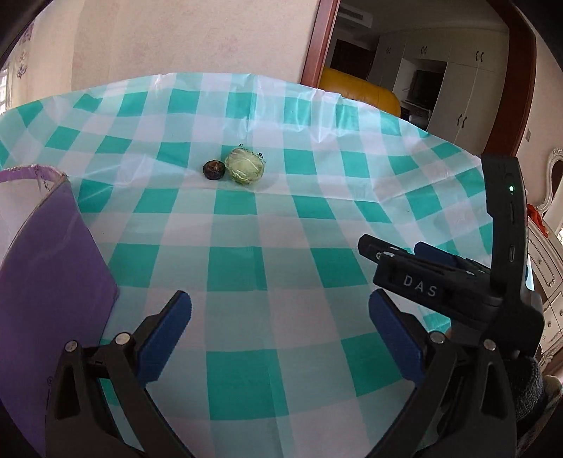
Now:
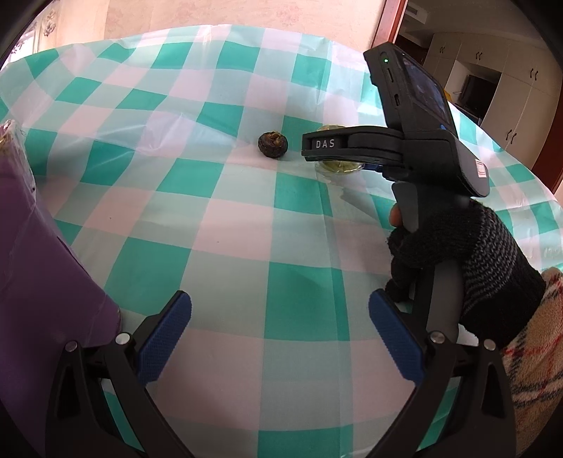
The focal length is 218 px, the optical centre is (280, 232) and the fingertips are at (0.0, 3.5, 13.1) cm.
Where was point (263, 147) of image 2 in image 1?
[206, 173]
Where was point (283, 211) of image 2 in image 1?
[220, 215]
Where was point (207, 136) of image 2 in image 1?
[165, 169]
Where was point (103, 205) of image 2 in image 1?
[96, 225]
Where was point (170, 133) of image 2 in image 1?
[138, 170]
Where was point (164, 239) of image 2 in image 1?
[141, 241]
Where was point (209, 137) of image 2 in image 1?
[167, 170]
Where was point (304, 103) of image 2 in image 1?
[236, 132]
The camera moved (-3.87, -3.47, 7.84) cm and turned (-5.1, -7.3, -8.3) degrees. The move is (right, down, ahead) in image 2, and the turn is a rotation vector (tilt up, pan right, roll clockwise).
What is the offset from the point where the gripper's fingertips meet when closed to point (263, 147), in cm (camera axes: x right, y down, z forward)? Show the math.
Same point in image 1: (206, 173)
Lens distortion: too large to triangulate
Depth ≈ 24.4 cm
Right of the camera ≈ -2.0 cm
Down from the camera ≈ -10.0 cm
From the fingertips = (right, down, depth) - fingertips = (-2.0, -10.0, 24.4) - (0.0, 3.5, 13.1) = (-2.0, -13.5, 11.3) cm
Between the fingers? no
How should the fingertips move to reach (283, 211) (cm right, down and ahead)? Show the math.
Same point in image 1: (220, 215)
Lens distortion: too large to triangulate
Depth ≈ 19.3 cm
Right of the camera = (x - centre x) * depth / focal length = (283 - 280) * 19.3 / 218 = 0.3 cm
Down from the camera = (y - centre y) * depth / focal length = (211 - 232) * 19.3 / 218 = -1.9 cm
From the fingertips = (right, down, depth) - fingertips = (0.3, -1.9, 19.3) - (0.0, 3.5, 13.1) = (0.3, -5.4, 6.2) cm
Between the fingers? no
